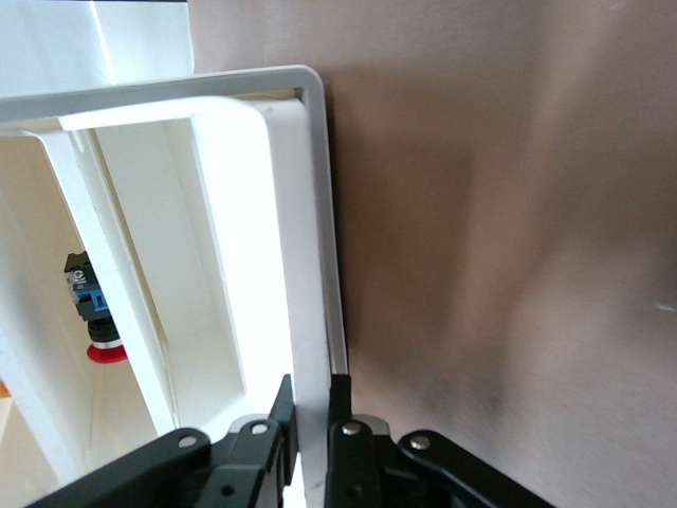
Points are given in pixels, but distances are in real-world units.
line length the spot at pixel [194, 289] to the spot at pixel [547, 271] = 45 centimeters
depth order the red-capped button vs the spot at pixel [366, 468] - farther = The red-capped button
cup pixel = No cup in view
